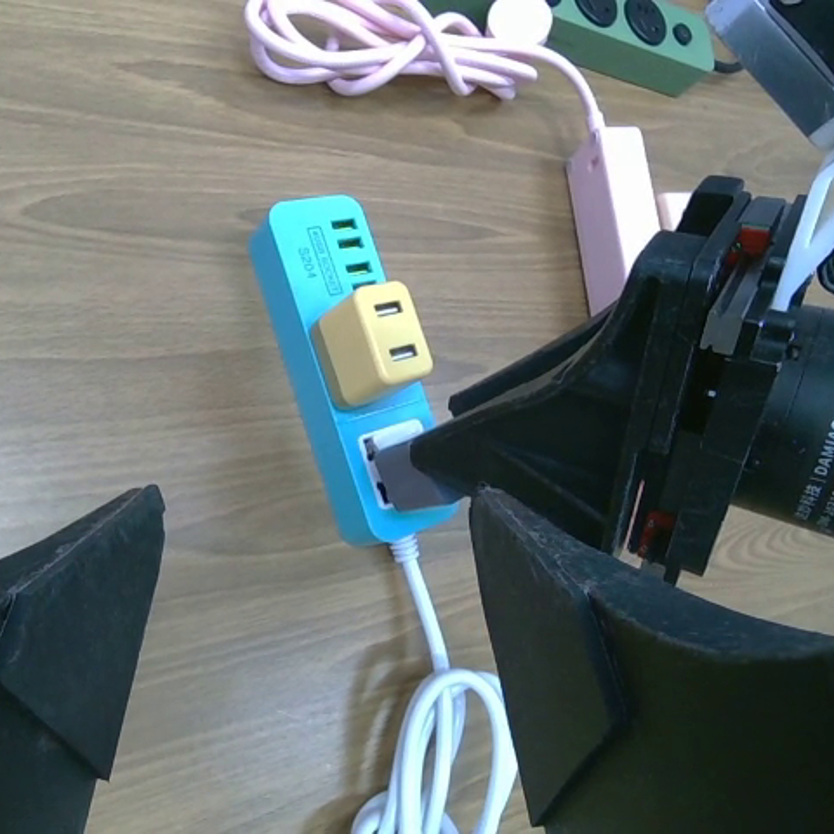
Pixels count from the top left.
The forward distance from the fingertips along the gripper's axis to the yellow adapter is 10.2 centimeters.
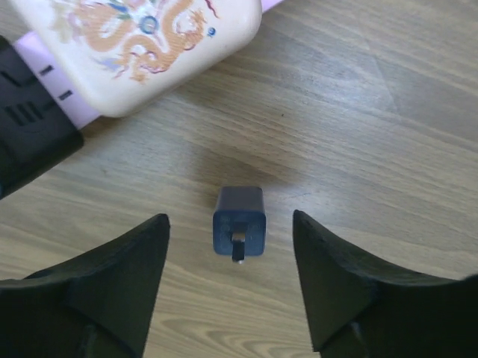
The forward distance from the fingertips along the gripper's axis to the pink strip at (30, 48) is 4.2 centimeters.
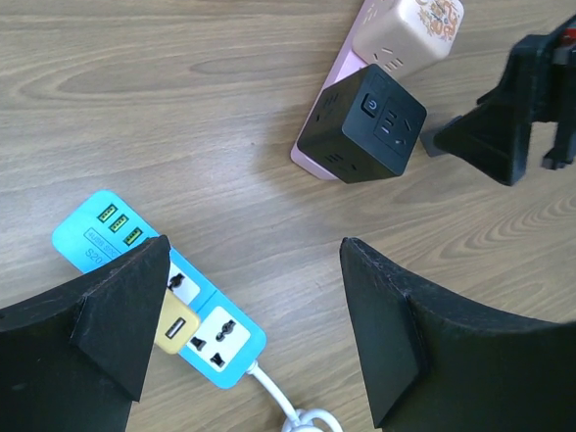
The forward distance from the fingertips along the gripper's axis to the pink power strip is 20.8 centimeters.
